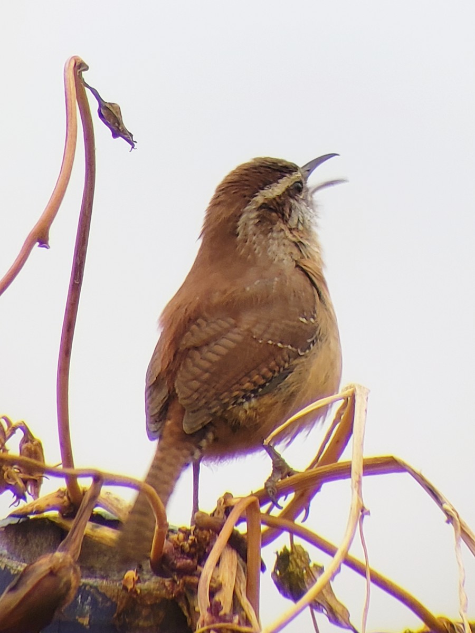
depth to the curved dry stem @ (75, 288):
301 mm
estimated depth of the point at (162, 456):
348 mm
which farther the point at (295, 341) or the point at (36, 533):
the point at (295, 341)
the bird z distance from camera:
383 mm
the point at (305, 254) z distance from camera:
438 mm
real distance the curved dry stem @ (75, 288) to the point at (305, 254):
153 mm
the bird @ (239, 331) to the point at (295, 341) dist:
19 mm
